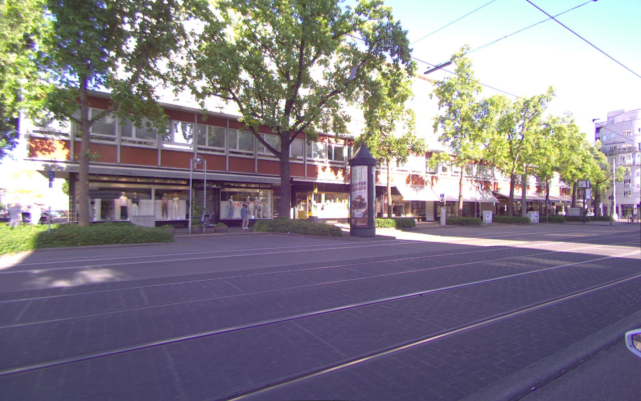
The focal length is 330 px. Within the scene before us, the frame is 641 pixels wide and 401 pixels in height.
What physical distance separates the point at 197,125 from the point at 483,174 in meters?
36.5

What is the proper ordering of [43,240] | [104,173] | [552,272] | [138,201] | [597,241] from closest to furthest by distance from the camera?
[552,272], [43,240], [597,241], [104,173], [138,201]

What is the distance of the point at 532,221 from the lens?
125ft

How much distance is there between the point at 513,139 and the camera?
39.0 m

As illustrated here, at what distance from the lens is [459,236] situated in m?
19.1

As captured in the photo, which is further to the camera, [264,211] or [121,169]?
[264,211]

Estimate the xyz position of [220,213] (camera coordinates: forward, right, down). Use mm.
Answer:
(26878, -8362, 792)

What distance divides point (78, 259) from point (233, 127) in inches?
638

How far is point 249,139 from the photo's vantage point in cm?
2532

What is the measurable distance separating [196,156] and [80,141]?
6.49m

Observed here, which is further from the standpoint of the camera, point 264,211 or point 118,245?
point 264,211

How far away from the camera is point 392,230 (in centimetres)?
2340

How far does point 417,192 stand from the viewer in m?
35.5

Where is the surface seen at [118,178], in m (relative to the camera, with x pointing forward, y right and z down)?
(21.59, -13.41, -1.55)

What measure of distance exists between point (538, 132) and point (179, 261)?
4167 centimetres

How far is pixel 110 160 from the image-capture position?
781 inches

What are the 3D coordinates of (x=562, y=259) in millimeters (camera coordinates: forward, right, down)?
(9557, 6956, 1564)

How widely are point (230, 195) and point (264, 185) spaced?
9.57 ft

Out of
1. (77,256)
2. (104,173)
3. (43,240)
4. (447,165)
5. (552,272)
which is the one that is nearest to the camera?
(552,272)

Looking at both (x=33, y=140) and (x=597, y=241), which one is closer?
(x=597, y=241)

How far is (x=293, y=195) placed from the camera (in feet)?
108

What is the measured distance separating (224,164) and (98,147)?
755 cm

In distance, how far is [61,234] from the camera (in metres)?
12.9
